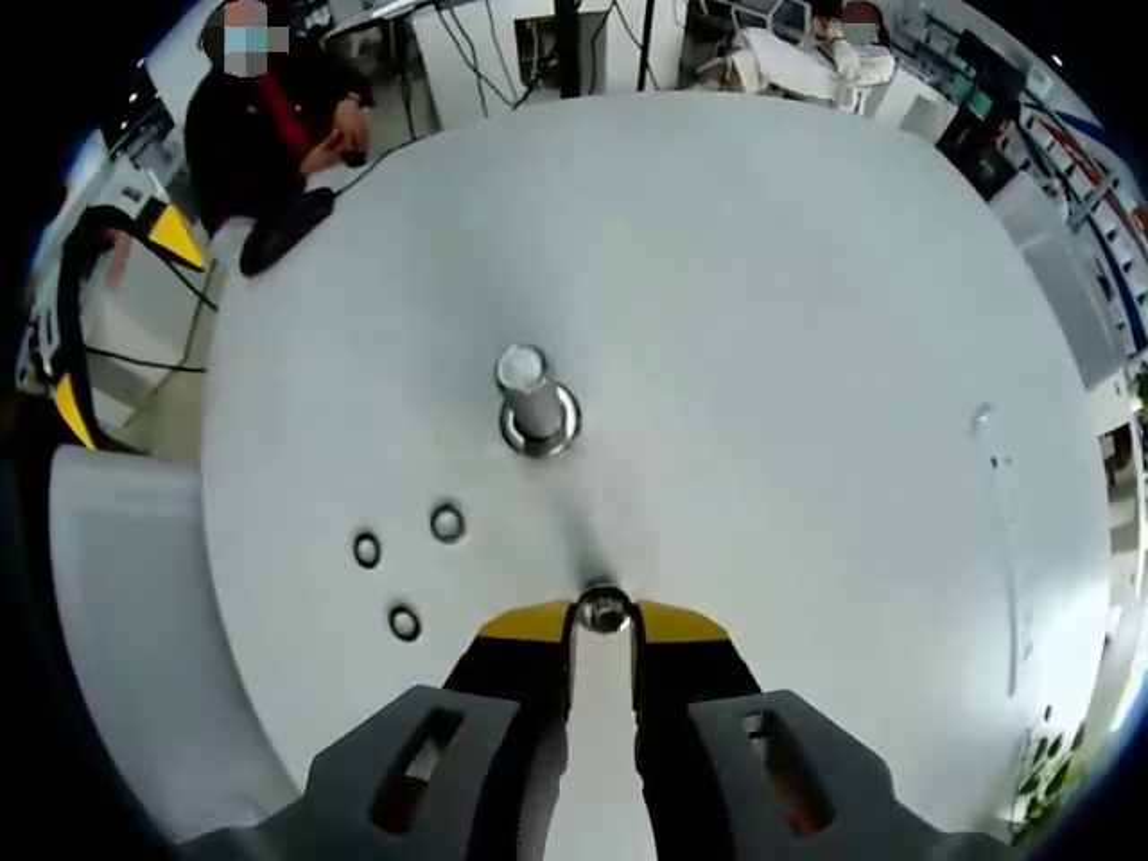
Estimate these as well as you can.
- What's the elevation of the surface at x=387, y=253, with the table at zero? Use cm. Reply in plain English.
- It's 0.0 cm up.
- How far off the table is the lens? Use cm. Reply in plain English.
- The camera is at 17.3 cm.
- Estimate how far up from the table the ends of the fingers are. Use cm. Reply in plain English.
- I'd estimate 3.6 cm.
